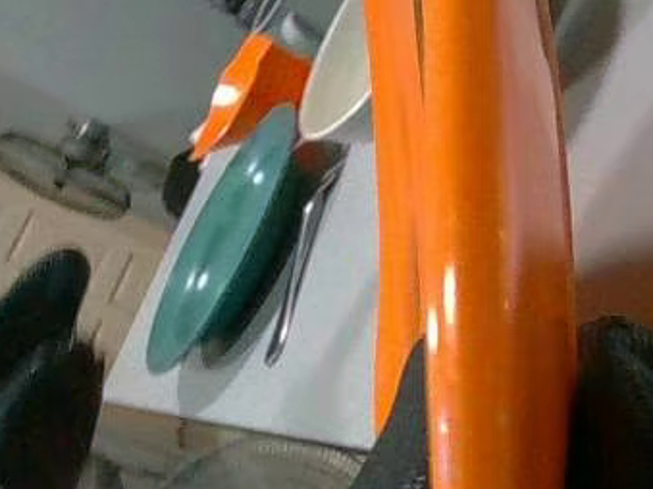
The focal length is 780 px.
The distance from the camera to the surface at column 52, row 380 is 23.2 cm.
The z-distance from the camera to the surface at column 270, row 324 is 50.7 cm.
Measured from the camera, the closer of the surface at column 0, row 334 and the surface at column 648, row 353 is the surface at column 648, row 353.
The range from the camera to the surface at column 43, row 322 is 28.9 cm.
